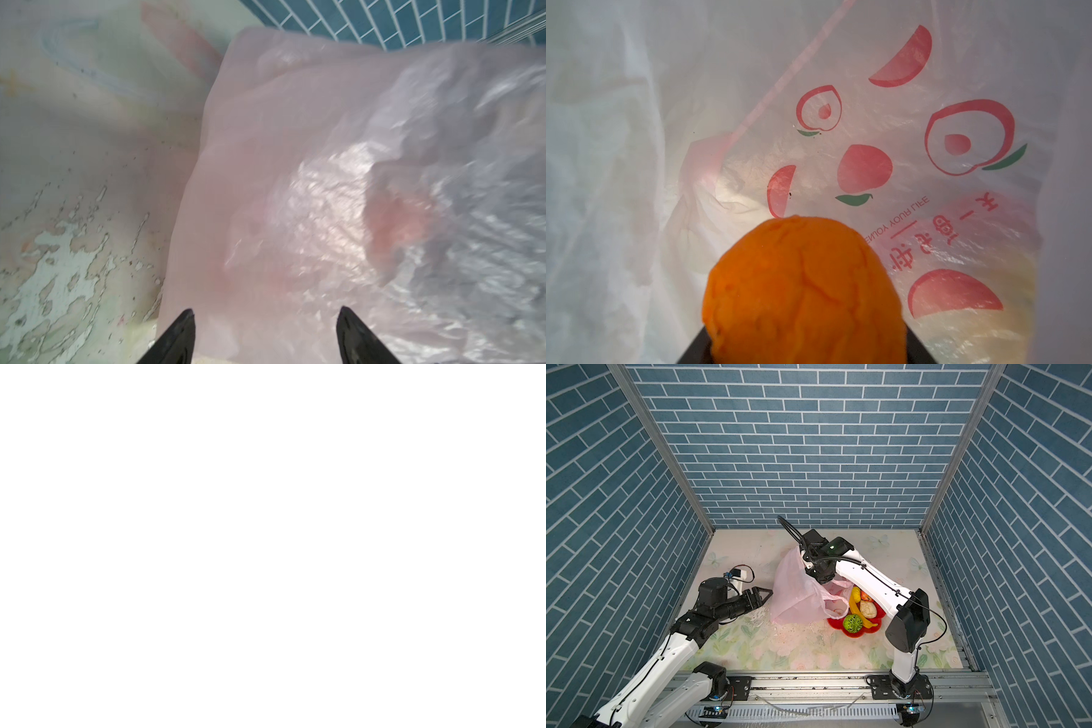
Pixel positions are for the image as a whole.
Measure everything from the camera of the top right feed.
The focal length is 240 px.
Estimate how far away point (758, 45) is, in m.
0.288
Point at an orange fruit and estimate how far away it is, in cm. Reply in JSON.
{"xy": [805, 293], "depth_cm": 6.5}
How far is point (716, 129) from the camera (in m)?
0.310
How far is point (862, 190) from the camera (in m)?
0.277
